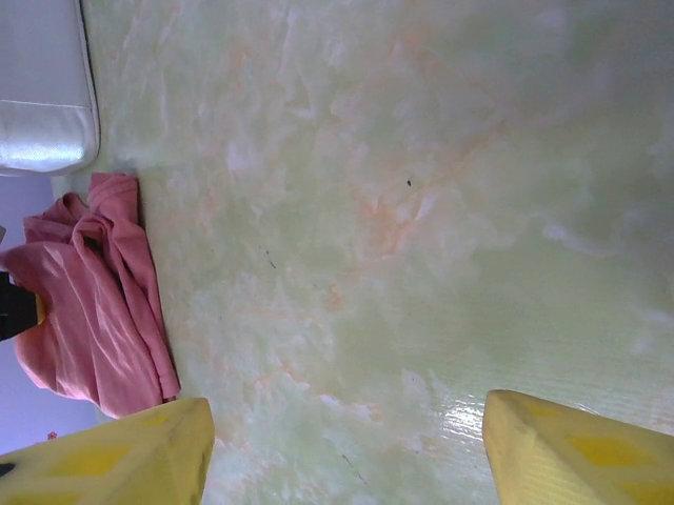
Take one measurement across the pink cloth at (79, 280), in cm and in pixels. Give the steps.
Real size: about 24.2 cm
Edge pixels: (63, 198), (106, 414)
Size in pixels = sqrt((106 - 63)^2 + (414 - 198)^2) = 220 px
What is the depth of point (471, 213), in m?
0.145
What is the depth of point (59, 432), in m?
0.630
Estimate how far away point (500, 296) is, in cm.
14.3
